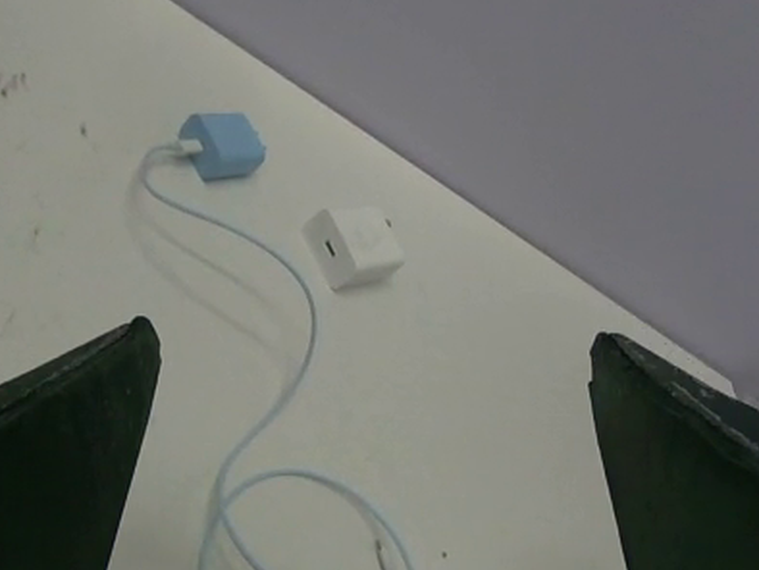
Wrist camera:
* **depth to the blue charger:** 50.6 cm
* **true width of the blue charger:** 4.7 cm
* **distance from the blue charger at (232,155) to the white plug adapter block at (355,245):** 10.5 cm
